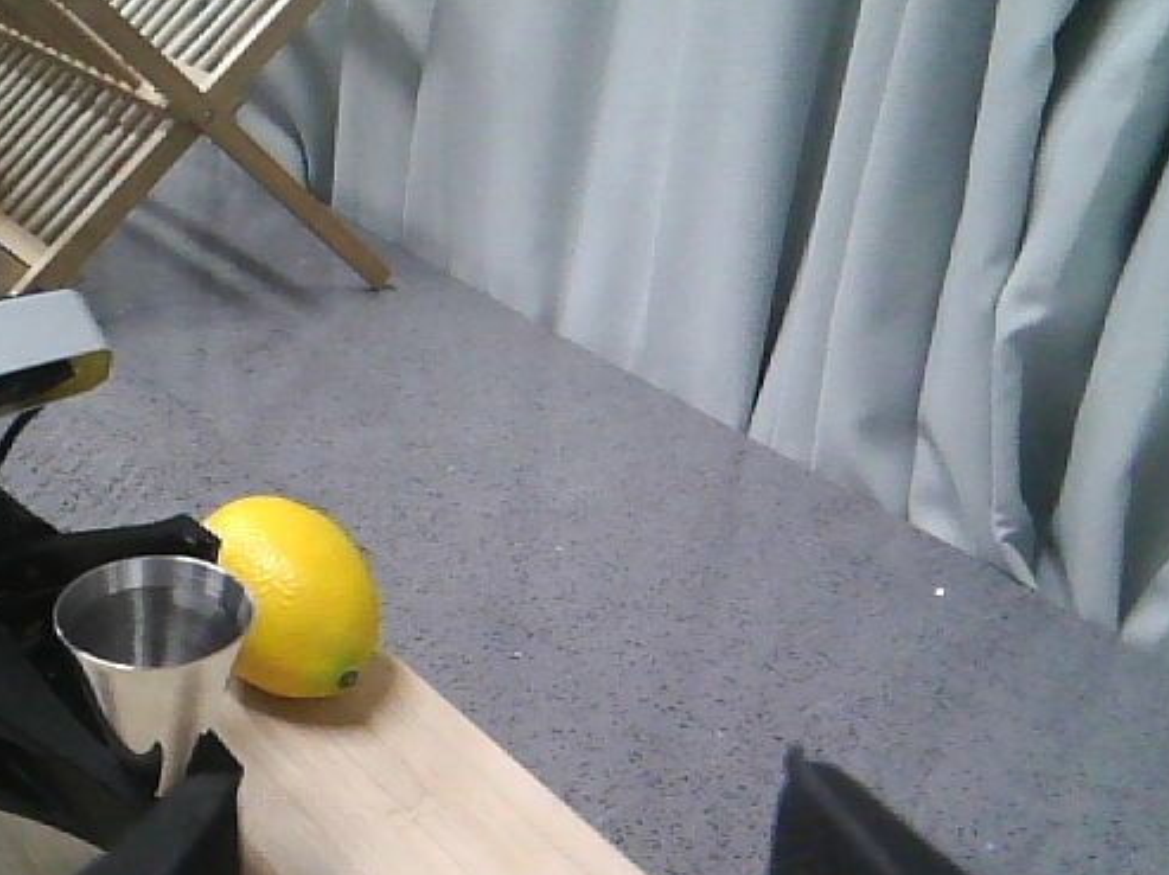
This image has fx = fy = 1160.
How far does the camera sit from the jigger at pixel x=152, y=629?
Approximately 29.8 cm.
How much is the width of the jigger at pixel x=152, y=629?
About 4.3 cm.
